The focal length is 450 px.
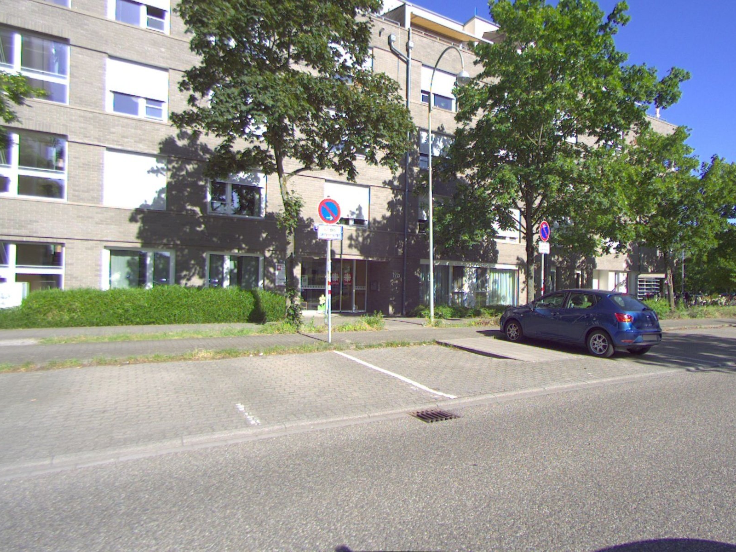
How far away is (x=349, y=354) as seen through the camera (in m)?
9.01

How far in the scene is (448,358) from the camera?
351 inches

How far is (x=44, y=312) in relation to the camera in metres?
11.9

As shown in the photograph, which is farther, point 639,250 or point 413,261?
point 639,250

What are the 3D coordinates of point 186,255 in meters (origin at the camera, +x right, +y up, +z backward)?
(-6.26, 0.68, -16.17)

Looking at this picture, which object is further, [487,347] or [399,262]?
[399,262]

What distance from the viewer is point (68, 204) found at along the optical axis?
14.6m

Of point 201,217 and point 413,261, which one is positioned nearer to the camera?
point 201,217

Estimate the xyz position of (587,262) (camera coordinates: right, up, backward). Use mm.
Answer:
(12934, 754, -25842)

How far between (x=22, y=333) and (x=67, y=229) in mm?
5498

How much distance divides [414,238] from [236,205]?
26.4 ft

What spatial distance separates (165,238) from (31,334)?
6.32m

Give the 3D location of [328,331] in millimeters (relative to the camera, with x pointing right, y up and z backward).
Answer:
(-967, -1335, -11461)

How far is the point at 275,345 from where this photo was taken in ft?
30.9

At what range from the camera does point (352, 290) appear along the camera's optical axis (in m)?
21.3

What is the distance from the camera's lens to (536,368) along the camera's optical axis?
7791 mm

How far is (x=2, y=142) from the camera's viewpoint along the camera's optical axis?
946 cm

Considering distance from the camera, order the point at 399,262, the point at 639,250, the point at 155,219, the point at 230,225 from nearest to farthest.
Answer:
the point at 155,219
the point at 230,225
the point at 399,262
the point at 639,250

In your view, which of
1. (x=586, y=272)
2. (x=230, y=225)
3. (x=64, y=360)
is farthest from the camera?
(x=586, y=272)

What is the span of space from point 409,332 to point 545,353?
3627mm

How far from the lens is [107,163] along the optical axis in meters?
15.2

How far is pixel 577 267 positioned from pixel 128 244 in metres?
22.7

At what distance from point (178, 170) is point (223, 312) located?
18.0 feet
